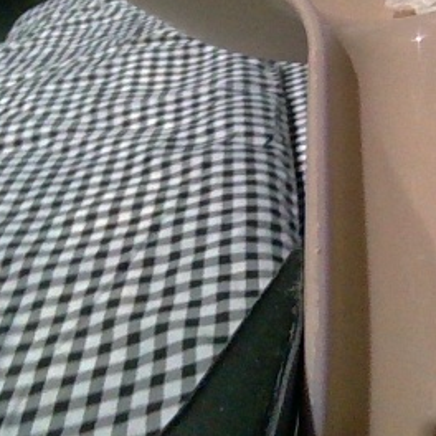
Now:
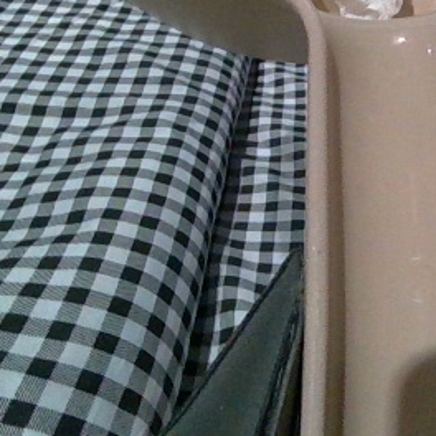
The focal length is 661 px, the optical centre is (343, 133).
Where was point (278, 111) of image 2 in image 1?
hidden
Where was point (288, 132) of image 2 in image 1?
hidden
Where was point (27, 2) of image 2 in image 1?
[39, 289]
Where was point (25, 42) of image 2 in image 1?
[48, 353]
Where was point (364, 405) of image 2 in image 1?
moved
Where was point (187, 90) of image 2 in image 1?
hidden
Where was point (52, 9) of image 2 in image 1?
[68, 291]
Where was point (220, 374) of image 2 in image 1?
on the gripper
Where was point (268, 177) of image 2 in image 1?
hidden
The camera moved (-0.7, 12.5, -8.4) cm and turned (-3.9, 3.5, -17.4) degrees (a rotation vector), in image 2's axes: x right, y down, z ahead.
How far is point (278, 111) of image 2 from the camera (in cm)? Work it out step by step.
In image 1: hidden, so can't triangulate
Estimated depth ≈ 60.9 cm
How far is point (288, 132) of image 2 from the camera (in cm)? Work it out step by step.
In image 1: hidden, so can't triangulate
Estimated depth ≈ 58.1 cm
